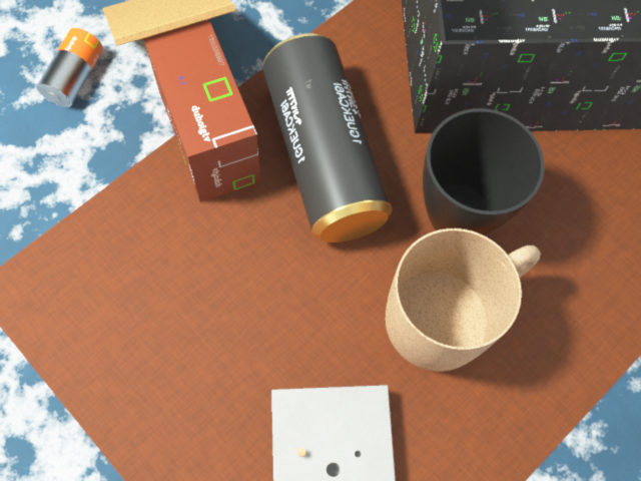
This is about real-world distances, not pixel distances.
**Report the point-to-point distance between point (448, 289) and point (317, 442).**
~131 millimetres.

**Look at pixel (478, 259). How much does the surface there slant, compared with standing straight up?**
~1 deg.

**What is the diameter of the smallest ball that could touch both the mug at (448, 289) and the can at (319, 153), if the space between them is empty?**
~33 millimetres.

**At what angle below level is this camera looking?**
~68 deg.

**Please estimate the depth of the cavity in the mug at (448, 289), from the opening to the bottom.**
~67 millimetres.

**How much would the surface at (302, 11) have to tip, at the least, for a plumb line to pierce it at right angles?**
~0 deg.

